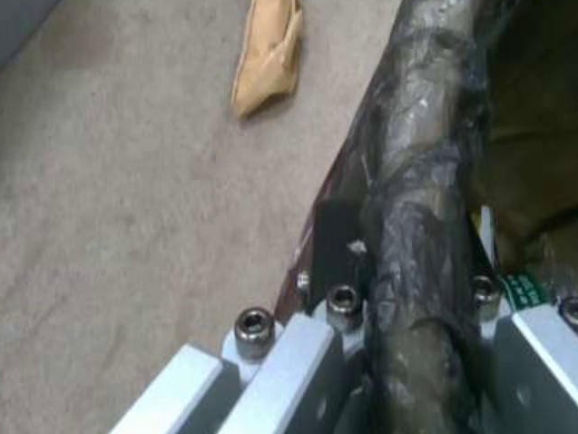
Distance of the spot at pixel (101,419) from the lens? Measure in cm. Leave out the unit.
45.6
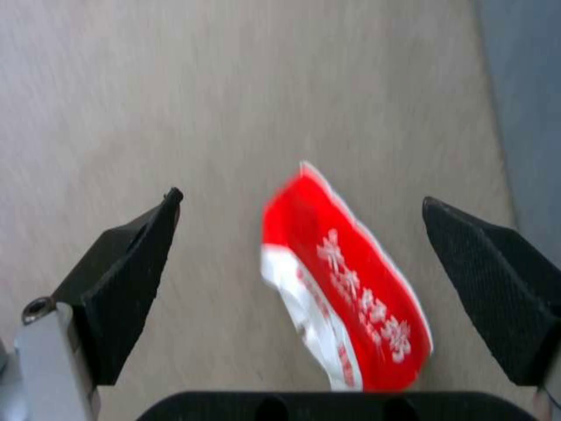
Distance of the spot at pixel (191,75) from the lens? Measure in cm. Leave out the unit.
27.5
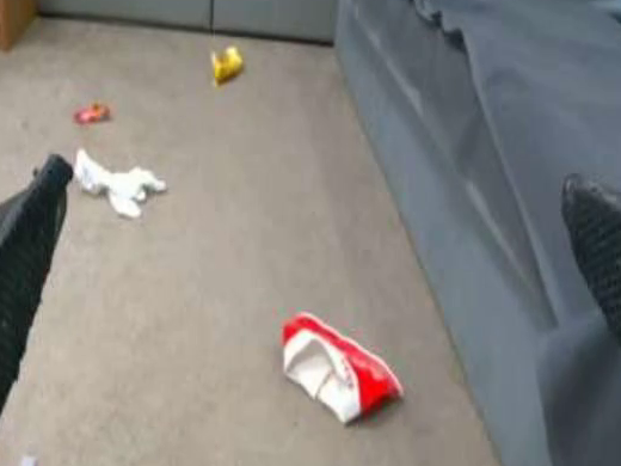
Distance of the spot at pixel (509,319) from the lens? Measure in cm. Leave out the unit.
64.2
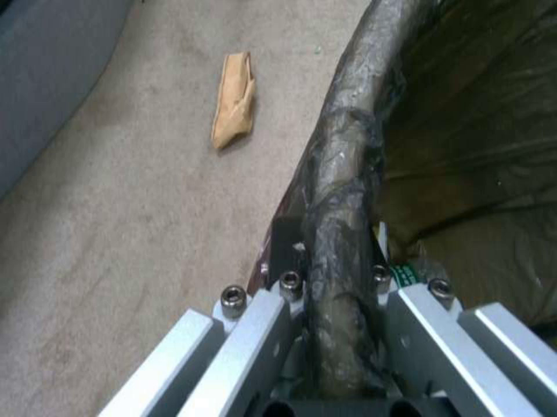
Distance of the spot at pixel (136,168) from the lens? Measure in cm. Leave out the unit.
56.3
